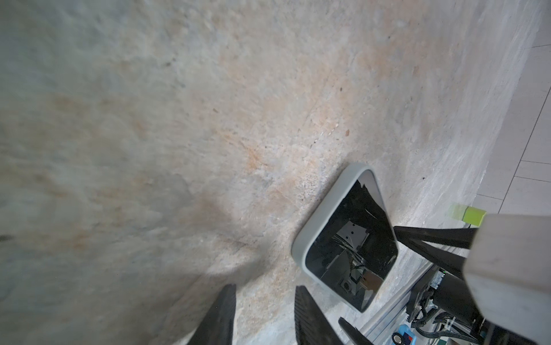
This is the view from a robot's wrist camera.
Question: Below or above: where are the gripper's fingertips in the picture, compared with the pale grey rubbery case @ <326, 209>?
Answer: below

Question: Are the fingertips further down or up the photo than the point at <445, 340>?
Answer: up

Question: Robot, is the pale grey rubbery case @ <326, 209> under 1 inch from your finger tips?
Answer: no

